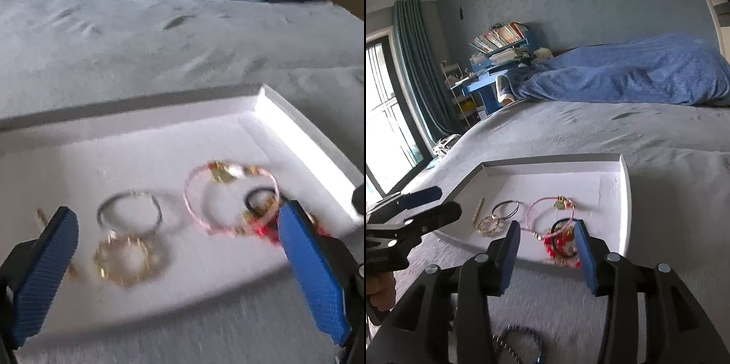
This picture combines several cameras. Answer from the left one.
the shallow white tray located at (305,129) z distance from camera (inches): 11.4
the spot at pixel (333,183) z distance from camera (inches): 10.5
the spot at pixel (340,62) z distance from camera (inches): 20.2
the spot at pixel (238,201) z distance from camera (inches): 10.1
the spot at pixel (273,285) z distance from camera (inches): 8.1
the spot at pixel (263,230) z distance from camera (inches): 9.1
